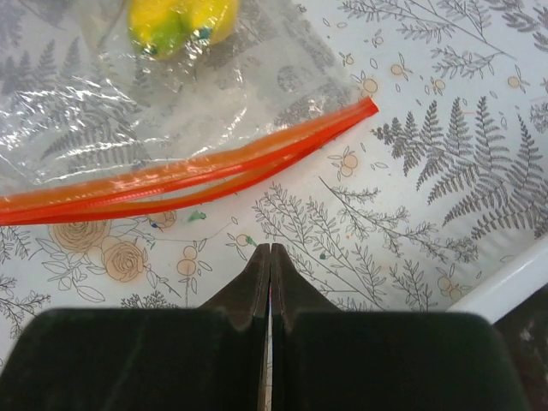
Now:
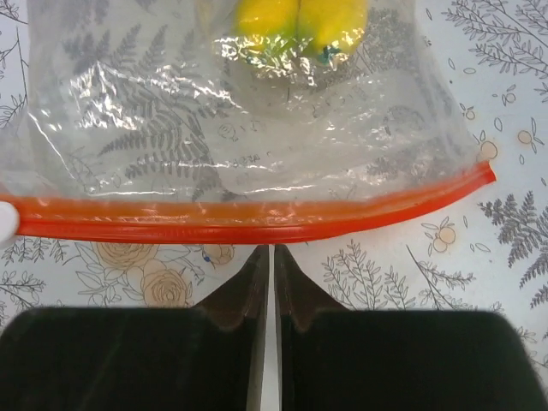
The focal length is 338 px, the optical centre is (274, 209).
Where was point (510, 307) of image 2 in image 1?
[413, 208]
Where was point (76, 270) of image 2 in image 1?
[42, 261]
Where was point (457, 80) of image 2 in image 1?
[333, 34]
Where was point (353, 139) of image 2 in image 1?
[257, 100]
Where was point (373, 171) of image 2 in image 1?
[279, 122]
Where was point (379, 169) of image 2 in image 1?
[284, 119]
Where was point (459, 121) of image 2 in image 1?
[341, 67]
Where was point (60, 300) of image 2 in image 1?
[33, 291]
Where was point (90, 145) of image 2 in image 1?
[31, 152]
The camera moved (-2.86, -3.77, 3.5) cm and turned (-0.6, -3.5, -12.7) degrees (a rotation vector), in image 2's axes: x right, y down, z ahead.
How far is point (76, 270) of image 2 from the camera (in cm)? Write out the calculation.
Match in image 1: (42, 261)
Lens distortion: small
Corrected for the turn = (42, 261) rotated by (0.6, 3.5, 12.7) degrees = (66, 208)
Disparity in y = 208 − 270 = -62 px
Pixels from centre = 208 − 209 = -1 px
Depth = (focal length × move down − pixels from centre × move ahead) / disparity = (338 × (-3.77) − (-1) × 3.5) / (-62) = (-1274.26 − (-3.5)) / (-62) = -1270.76 / (-62) = 20.5 cm
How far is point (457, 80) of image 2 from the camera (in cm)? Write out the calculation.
Match in image 1: (333, 34)
Lens distortion: small
Corrected for the turn = (333, 34) rotated by (0.6, 3.5, 12.7) degrees = (393, 47)
Disparity in x = 393 − 457 = -64 px
Pixels from centre = 393 − 274 = 119 px
Depth = (focal length × move right − pixels from centre × move ahead) / disparity = (338 × (-2.86) − 119 × 3.5) / (-64) = (-966.68 − 416.5) / (-64) = -1383.18 / (-64) = 21.6 cm
